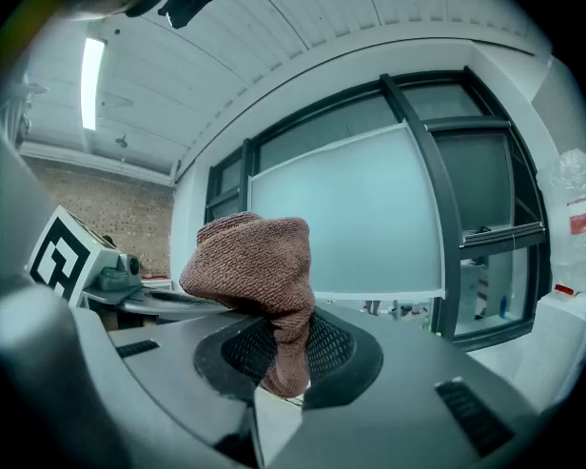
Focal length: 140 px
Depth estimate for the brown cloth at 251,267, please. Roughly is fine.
70 mm
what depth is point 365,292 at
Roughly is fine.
872 mm
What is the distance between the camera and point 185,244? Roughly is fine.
1767 mm
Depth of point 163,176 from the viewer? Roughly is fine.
2039 mm
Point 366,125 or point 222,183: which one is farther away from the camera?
point 222,183
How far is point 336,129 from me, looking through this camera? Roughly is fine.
1148 mm
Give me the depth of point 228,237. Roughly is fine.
69 mm
